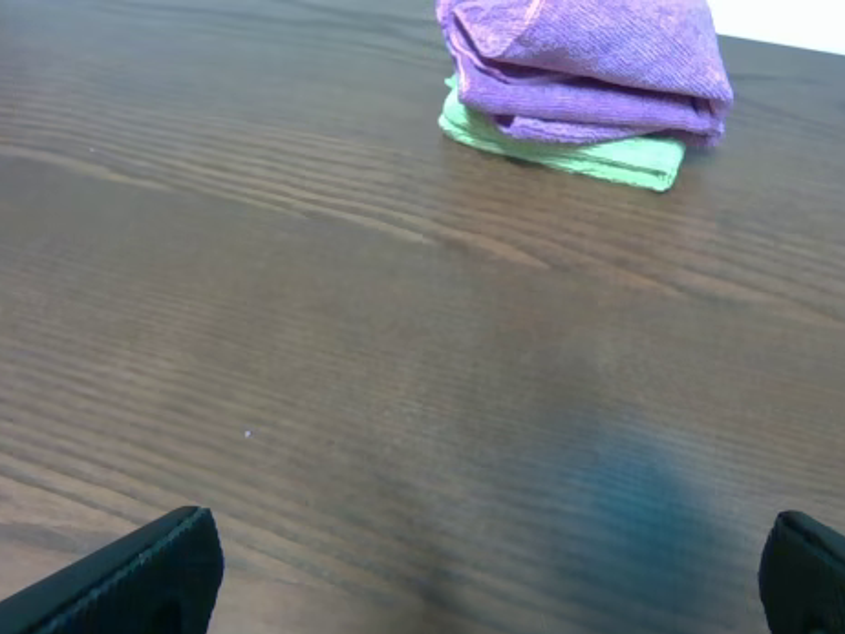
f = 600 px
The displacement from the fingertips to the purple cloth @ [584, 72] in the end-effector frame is 51 mm right, 57 mm up and 263 mm forward.
